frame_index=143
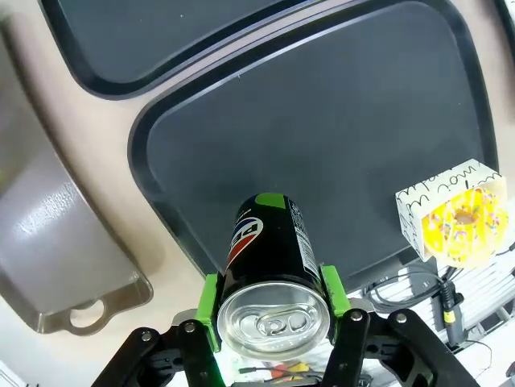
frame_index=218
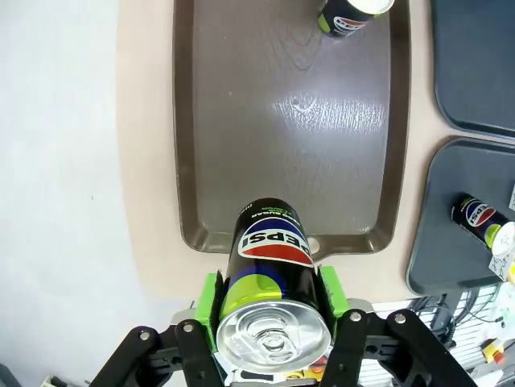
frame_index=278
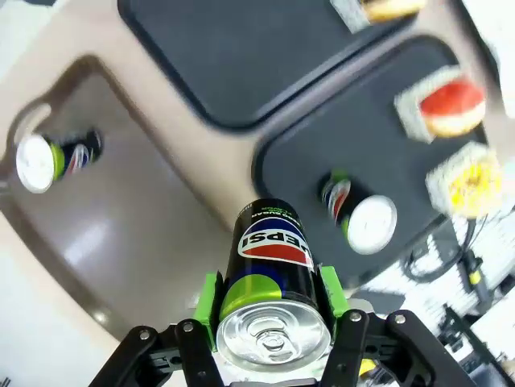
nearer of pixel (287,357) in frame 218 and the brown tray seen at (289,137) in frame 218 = Pixel (287,357) in frame 218
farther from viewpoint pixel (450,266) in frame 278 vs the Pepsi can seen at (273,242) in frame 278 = Pixel (450,266) in frame 278
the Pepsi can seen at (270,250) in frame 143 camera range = 0.132 metres
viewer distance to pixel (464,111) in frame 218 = 0.329 metres
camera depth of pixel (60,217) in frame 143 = 0.271 metres
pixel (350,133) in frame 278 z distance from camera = 0.348 metres
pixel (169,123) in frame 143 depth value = 0.235 metres
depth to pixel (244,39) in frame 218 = 0.315 metres
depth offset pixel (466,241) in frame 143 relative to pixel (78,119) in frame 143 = -0.034 metres
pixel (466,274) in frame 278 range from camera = 0.623 metres
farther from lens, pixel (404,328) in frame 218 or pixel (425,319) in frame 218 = Pixel (425,319) in frame 218
